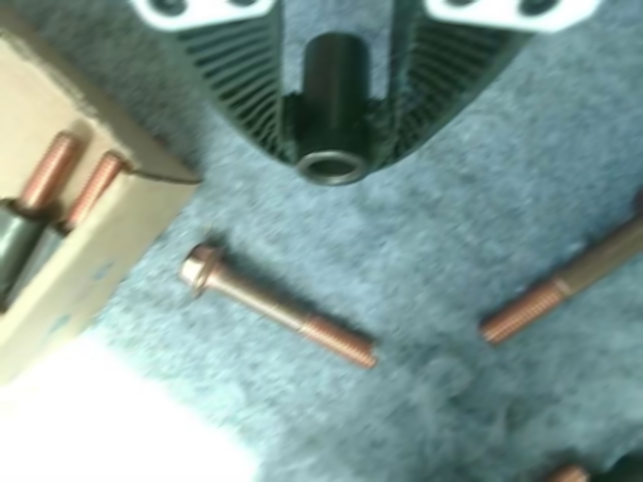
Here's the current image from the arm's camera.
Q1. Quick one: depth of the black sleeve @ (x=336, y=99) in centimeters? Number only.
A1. 11.0

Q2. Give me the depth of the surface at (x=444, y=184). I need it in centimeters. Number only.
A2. 15.4

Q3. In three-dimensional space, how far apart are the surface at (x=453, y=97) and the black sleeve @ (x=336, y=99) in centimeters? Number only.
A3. 2.9

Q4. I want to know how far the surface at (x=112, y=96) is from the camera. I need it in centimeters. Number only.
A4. 16.5

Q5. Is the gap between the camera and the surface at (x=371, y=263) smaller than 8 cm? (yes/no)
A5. no

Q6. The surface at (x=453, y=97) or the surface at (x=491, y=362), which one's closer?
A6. surface at (x=453, y=97)

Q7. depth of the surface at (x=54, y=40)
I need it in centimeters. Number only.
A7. 16.5

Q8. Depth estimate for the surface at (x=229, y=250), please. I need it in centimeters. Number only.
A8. 16.4

